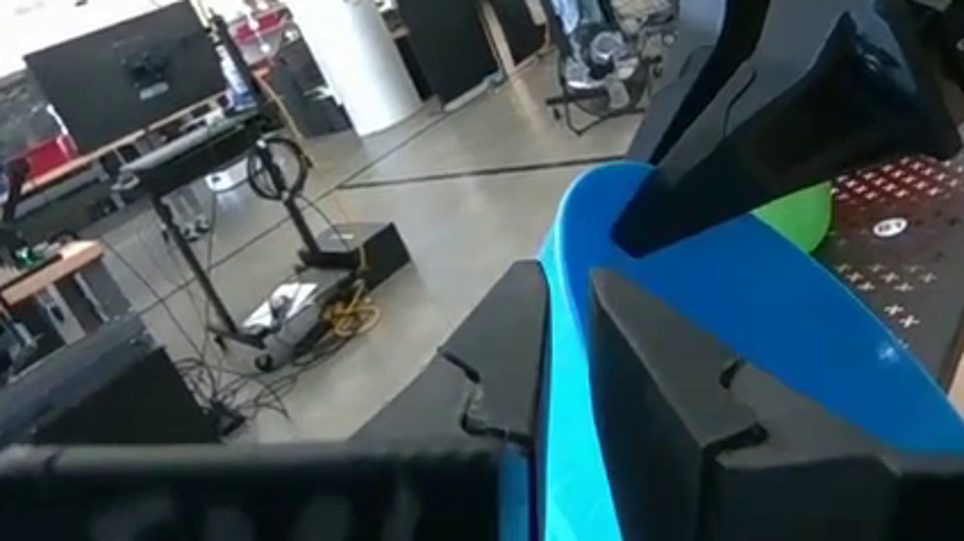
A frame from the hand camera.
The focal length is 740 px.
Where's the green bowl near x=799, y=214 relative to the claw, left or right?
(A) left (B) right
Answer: (B)
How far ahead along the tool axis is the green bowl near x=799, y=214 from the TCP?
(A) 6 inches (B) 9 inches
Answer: (B)
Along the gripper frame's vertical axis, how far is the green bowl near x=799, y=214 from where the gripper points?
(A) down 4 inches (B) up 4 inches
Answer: (A)
